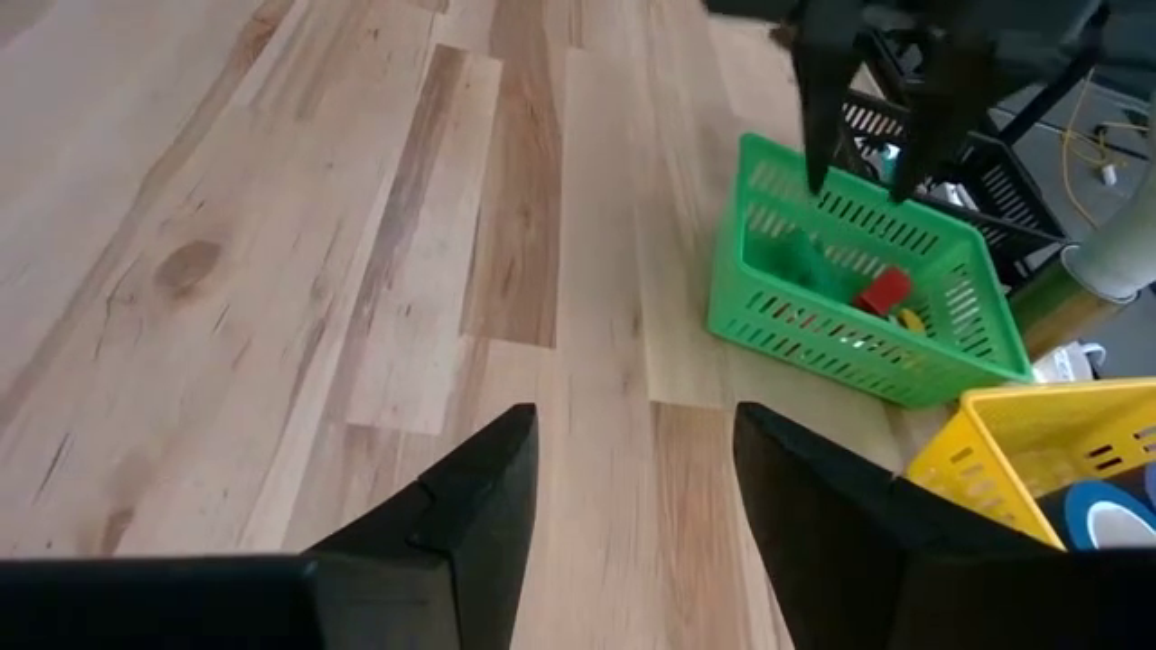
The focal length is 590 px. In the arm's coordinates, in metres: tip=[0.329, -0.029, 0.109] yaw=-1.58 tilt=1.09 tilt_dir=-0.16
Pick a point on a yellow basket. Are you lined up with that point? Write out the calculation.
Yellow basket: at (1034, 439)
Where the gripper would land if lowered straight down: (524, 605)
Gap right in the image ≈ 0.263 m
Gap up in the image ≈ 0.097 m
Image right, in the arm's axes = (cos(yaw), sin(yaw)) = (cos(-1.58), sin(-1.58)) = (-0.009, -1.000)
Image up, in the arm's axes = (-sin(yaw), cos(yaw)) = (1.000, -0.009)
Move = gap right × image right + gap up × image up = 0.263 × (-0.009, -1.000) + 0.097 × (1.000, -0.009) = (0.095, -0.264) m
New position = tip + move = (0.329, -0.029) + (0.095, -0.264) = (0.424, -0.293) m
Length of the move = √(0.095² + (-0.264)²) = 0.281 m
Lined up (within 0.02 m)? 0.281 ≥ 0.02, so no
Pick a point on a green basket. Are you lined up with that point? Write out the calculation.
Green basket: at (869, 233)
Where the gripper would land if lowered straight down: (524, 605)
Gap right in the image ≈ 0.185 m
Gap up in the image ≈ 0.211 m
Image right, in the arm's axes = (cos(yaw), sin(yaw)) = (cos(-1.58), sin(-1.58)) = (-0.009, -1.000)
Image up, in the arm's axes = (-sin(yaw), cos(yaw)) = (1.000, -0.009)
Move = gap right × image right + gap up × image up = 0.185 × (-0.009, -1.000) + 0.211 × (1.000, -0.009) = (0.209, -0.187) m
New position = tip + move = (0.329, -0.029) + (0.209, -0.187) = (0.538, -0.216) m
Length of the move = √(0.209² + (-0.187)²) = 0.280 m
Lined up (within 0.02 m)? 0.280 ≥ 0.02, so no
